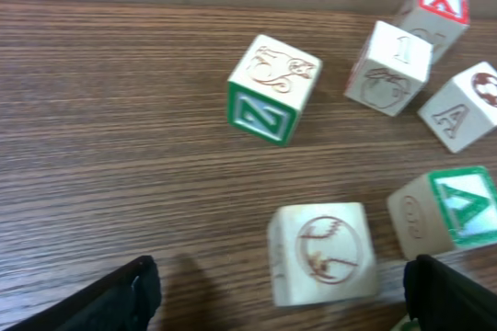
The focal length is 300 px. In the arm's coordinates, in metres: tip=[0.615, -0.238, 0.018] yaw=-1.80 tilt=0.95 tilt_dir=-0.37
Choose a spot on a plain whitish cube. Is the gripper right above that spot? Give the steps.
Plain whitish cube: pixel (477, 101)
Going straight down, the gripper lands at: (283, 271)
Gap right in the picture: about 0.090 m
Gap up in the picture: about 0.077 m
Picture right, in the arm's axes = (cos(yaw), sin(yaw)) = (cos(-1.80), sin(-1.80)) = (-0.227, -0.974)
Picture up, in the arm's axes = (-sin(yaw), cos(yaw)) = (0.974, -0.227)
Move = gap right * picture right + gap up * picture up = 0.090 * (-0.227, -0.974) + 0.077 * (0.974, -0.227) = (0.055, -0.105) m
New position = tip + move = (0.615, -0.238) + (0.055, -0.105) = (0.670, -0.343) m
Length of the move = sqrt(0.055^2 + (-0.105)^2) = 0.119 m
Lined up (within 0.02 m)? 0.119 >= 0.02, so no
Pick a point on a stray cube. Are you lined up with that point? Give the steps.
Stray cube: pixel (319, 243)
Going straight down, the gripper lands at: (283, 271)
Gap right in the picture: about 0.010 m
Gap up in the picture: about 0.009 m
Picture right, in the arm's axes = (cos(yaw), sin(yaw)) = (cos(-1.80), sin(-1.80)) = (-0.227, -0.974)
Picture up, in the arm's axes = (-sin(yaw), cos(yaw)) = (0.974, -0.227)
Move = gap right * picture right + gap up * picture up = 0.010 * (-0.227, -0.974) + 0.009 * (0.974, -0.227) = (0.006, -0.012) m
New position = tip + move = (0.615, -0.238) + (0.006, -0.012) = (0.621, -0.250) m
Length of the move = sqrt(0.006^2 + (-0.012)^2) = 0.013 m
Lined up (within 0.02 m)? 0.013 < 0.02, so yes
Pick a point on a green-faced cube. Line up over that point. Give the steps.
Green-faced cube: pixel (272, 79)
Going straight down, the gripper lands at: (283, 271)
Gap right in the picture: about -0.007 m
Gap up in the picture: about 0.071 m
Picture right, in the arm's axes = (cos(yaw), sin(yaw)) = (cos(-1.80), sin(-1.80)) = (-0.227, -0.974)
Picture up, in the arm's axes = (-sin(yaw), cos(yaw)) = (0.974, -0.227)
Move = gap right * picture right + gap up * picture up = -0.007 * (-0.227, -0.974) + 0.071 * (0.974, -0.227) = (0.071, -0.009) m
New position = tip + move = (0.615, -0.238) + (0.071, -0.009) = (0.686, -0.247) m
Length of the move = sqrt(0.071^2 + (-0.009)^2) = 0.072 m
Lined up already (within 0.02 m)? 0.072 >= 0.02, so no
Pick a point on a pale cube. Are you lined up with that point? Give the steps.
Pale cube: pixel (434, 18)
Going straight down, the gripper lands at: (283, 271)
Gap right in the picture: about 0.082 m
Gap up in the picture: about 0.134 m
Picture right, in the arm's axes = (cos(yaw), sin(yaw)) = (cos(-1.80), sin(-1.80)) = (-0.227, -0.974)
Picture up, in the arm's axes = (-sin(yaw), cos(yaw)) = (0.974, -0.227)
Move = gap right * picture right + gap up * picture up = 0.082 * (-0.227, -0.974) + 0.134 * (0.974, -0.227) = (0.112, -0.110) m
New position = tip + move = (0.615, -0.238) + (0.112, -0.110) = (0.727, -0.348) m
Length of the move = sqrt(0.112^2 + (-0.110)^2) = 0.157 m
Lined up (within 0.02 m)? 0.157 >= 0.02, so no
